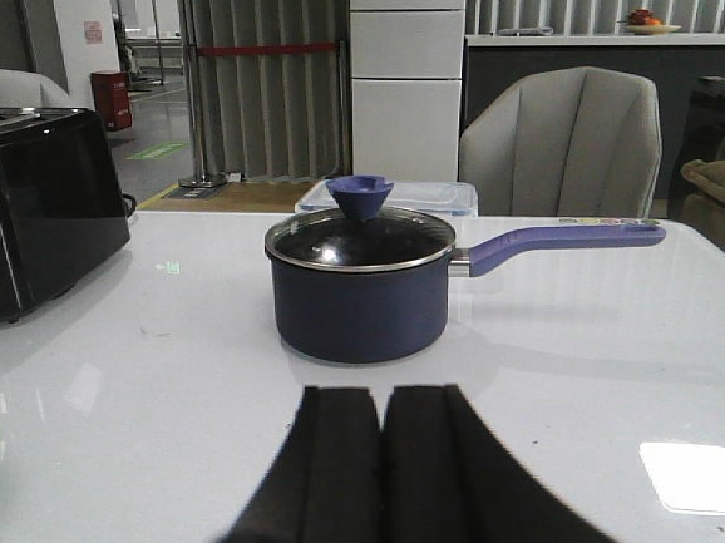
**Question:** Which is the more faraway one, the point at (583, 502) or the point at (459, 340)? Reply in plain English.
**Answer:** The point at (459, 340) is the more distant one.

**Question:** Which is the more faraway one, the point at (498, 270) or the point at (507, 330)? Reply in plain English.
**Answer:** The point at (498, 270) is the more distant one.

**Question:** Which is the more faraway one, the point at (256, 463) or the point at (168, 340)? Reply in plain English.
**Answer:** The point at (168, 340) is the more distant one.

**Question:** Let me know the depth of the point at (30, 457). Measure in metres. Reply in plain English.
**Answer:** Estimated at 0.422 m.

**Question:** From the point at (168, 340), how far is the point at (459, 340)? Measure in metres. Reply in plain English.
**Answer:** Best guess: 0.266 m.

